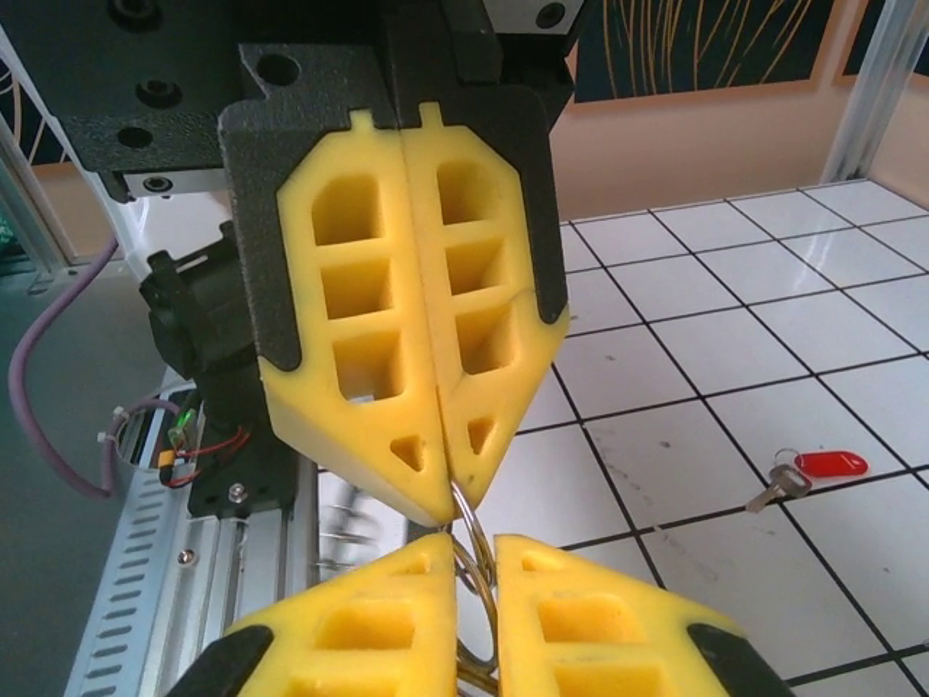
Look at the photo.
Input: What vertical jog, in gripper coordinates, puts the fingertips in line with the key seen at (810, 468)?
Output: 17.0 cm down
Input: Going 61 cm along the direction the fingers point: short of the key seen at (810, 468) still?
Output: no
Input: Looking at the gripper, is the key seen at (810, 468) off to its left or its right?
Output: right
